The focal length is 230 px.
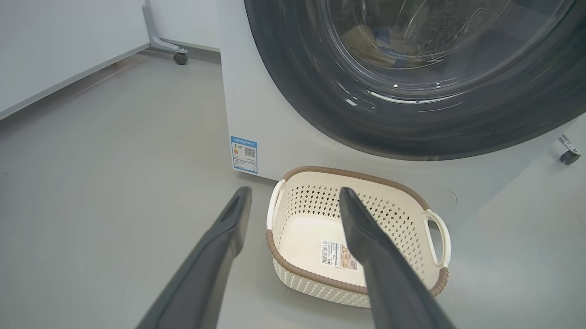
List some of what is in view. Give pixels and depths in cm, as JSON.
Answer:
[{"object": "clothes", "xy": [362, 40], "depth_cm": 35.6}, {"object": "big white front-loading washing machine", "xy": [276, 133], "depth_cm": 49.3}, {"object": "steel drum", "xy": [444, 25], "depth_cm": 31.7}]

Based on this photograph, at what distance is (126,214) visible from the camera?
0.531 m

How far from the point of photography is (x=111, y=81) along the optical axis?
0.969 m

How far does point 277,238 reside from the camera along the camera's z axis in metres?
0.470

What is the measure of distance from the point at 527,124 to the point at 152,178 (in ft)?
2.551

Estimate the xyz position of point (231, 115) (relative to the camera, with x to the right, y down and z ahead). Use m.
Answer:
(-0.133, -0.106, 0.492)

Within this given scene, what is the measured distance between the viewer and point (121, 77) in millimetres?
1001

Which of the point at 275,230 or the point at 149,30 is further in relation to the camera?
the point at 149,30

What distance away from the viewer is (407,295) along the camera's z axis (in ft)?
0.192

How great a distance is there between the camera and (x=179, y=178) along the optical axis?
2.033 ft

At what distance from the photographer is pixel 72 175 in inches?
23.57

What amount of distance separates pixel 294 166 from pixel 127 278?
0.403 meters

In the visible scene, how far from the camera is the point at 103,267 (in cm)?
44.6

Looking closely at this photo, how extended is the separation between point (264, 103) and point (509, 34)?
1.275ft

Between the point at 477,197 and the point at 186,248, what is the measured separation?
24.53 inches

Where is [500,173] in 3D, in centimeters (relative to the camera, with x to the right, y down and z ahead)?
(39.0, 1.8, 41.8)

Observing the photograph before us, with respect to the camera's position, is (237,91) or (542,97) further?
(237,91)

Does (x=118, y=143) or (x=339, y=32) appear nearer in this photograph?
(x=339, y=32)
